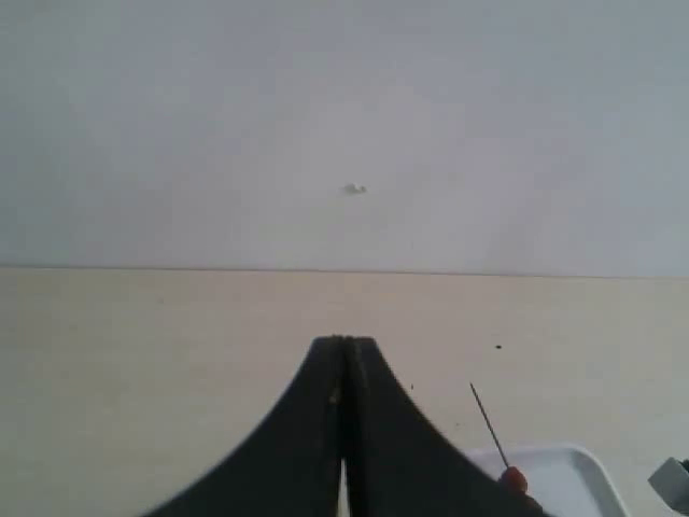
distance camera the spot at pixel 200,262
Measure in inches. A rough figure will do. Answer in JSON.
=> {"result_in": 23}
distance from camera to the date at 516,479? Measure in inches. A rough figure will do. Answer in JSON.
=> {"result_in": 18}
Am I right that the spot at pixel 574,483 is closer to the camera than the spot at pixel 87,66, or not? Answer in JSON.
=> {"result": false}
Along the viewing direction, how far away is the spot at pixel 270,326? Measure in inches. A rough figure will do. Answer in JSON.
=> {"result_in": 22}
